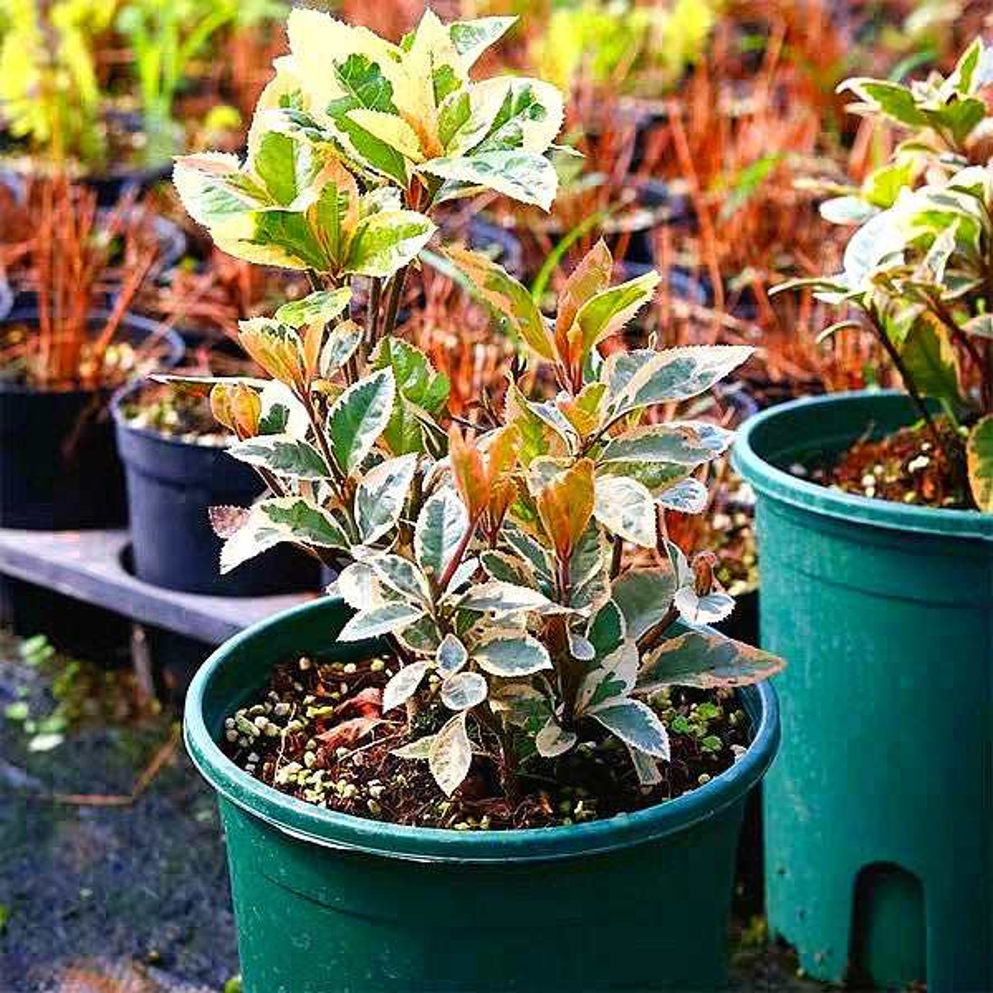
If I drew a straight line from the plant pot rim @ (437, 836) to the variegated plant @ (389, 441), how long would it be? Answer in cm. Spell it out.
Fourteen centimetres
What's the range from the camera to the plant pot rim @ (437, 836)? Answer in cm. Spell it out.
Sixty-five centimetres
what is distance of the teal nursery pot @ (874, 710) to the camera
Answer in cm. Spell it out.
Eighty-eight centimetres
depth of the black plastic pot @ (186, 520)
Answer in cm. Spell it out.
One hundred fourteen centimetres
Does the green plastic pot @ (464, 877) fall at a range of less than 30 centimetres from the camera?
No
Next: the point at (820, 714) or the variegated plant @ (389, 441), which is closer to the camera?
The variegated plant @ (389, 441)
